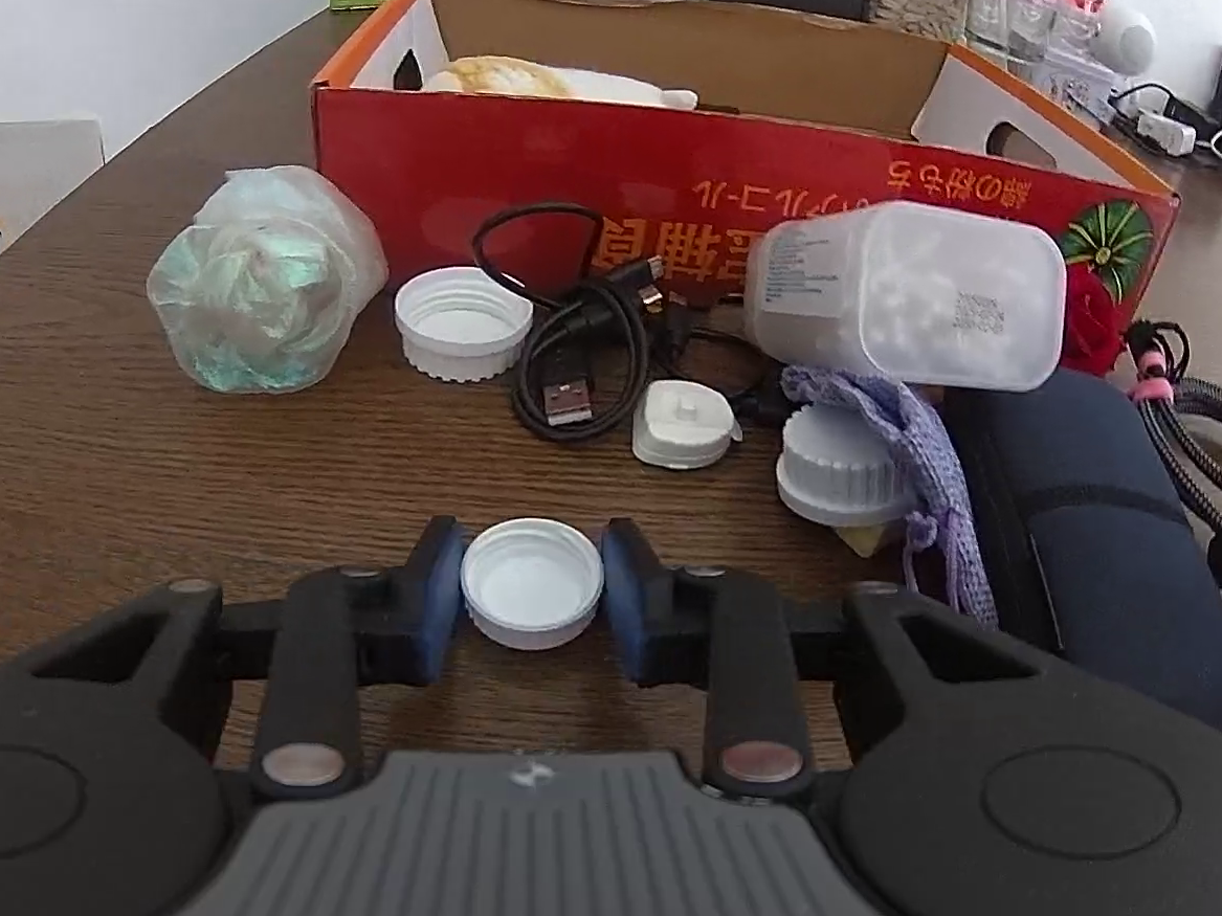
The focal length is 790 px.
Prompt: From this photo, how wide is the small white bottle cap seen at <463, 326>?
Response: 3.9 cm

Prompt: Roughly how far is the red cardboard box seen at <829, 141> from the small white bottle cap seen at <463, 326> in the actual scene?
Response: 12.7 cm

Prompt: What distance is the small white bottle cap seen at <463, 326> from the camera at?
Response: 22.8 cm

